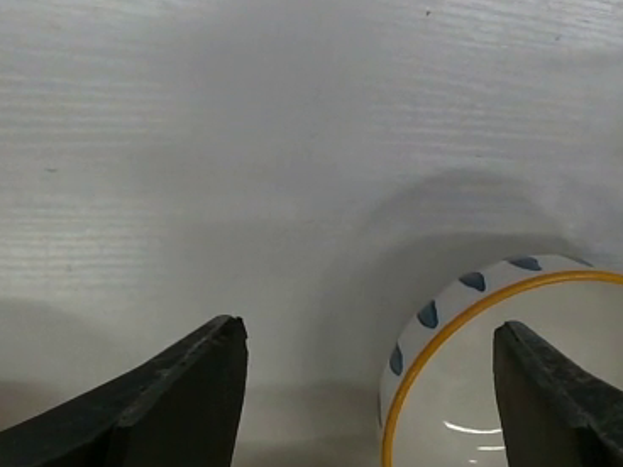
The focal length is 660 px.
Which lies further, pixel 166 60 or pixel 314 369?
pixel 314 369

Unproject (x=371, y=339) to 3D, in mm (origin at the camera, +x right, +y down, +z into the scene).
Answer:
(22, 38, 239)

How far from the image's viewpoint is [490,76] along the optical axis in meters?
0.21

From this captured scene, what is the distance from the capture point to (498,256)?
0.768 ft

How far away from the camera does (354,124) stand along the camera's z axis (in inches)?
8.47

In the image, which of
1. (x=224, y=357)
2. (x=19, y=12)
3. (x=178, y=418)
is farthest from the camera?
(x=19, y=12)

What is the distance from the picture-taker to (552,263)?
19.4 cm

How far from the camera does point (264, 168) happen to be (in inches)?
8.52

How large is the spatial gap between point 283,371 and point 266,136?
8.4cm

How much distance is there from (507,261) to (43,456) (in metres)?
0.16

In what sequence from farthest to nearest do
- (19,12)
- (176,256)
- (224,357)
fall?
(176,256)
(19,12)
(224,357)

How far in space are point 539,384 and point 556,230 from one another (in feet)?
0.47

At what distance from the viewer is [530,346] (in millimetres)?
118

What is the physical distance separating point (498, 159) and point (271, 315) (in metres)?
0.10

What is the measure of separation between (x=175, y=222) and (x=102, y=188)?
24mm

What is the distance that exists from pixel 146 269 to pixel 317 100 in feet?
0.26

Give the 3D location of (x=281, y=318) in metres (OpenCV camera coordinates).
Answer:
(-0.010, 0.030, 0.232)

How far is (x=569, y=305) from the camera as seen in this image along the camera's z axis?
24.1cm

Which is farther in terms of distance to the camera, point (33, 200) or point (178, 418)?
point (33, 200)

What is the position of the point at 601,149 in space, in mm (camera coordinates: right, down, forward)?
(103, -30, 225)

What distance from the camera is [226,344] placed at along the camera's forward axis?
138mm

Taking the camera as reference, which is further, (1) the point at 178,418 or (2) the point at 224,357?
(2) the point at 224,357

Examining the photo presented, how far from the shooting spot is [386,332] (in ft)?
0.78
